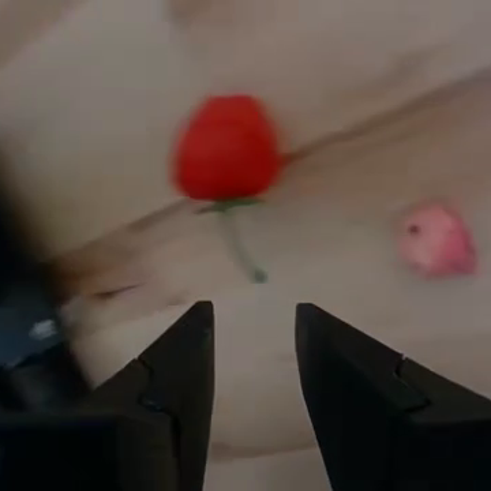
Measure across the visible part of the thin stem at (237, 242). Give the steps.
True span ≈ 3.8 cm
Edge pixels: (218, 210), (261, 283)
Span in the image = sqrt((261 - 218)^2 + (283 - 210)^2) = 85 px
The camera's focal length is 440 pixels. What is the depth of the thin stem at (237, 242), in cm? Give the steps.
Depth = focal length * true span / span in the image = 440 * 3.8 / 85 = 19.7 cm
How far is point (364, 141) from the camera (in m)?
0.168
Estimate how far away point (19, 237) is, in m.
0.236
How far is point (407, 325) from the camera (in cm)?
18.7
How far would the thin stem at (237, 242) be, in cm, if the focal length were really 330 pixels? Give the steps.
Depth = focal length * true span / span in the image = 330 * 3.8 / 85 = 14.8 cm
